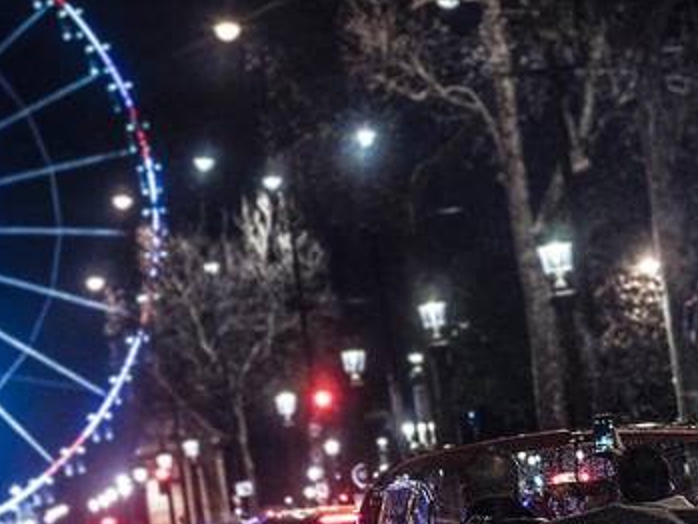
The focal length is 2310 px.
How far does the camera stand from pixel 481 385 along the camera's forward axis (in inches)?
2179

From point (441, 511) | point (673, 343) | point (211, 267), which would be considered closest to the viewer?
point (441, 511)

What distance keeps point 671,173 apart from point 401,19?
8333 mm

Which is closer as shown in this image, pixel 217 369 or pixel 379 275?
pixel 379 275

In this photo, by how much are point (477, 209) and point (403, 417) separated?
18.0 metres

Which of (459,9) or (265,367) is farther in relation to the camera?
(265,367)

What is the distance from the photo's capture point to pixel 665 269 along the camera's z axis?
30.3 m

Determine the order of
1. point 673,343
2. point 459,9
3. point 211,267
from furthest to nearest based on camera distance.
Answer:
point 211,267 → point 459,9 → point 673,343

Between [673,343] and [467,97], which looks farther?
[467,97]

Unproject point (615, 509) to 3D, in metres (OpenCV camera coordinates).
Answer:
(0.79, 0.73, 6.78)

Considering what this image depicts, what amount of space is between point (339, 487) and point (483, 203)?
11008 millimetres

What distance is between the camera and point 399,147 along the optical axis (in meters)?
41.2

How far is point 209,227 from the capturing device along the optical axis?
7849cm

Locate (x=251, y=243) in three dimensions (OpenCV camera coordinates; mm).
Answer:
(-3036, -581, 72230)

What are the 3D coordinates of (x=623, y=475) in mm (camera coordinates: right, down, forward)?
(955, 741, 8003)

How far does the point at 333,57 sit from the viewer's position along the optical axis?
128ft

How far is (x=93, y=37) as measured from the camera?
45.6 meters

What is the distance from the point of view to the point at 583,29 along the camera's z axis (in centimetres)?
3530

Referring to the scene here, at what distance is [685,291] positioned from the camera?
30.3 m

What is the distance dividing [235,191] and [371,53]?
39641 mm

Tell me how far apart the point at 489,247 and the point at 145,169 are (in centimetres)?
1084

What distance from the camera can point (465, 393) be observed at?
55.4 m

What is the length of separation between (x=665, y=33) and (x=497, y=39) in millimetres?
3865
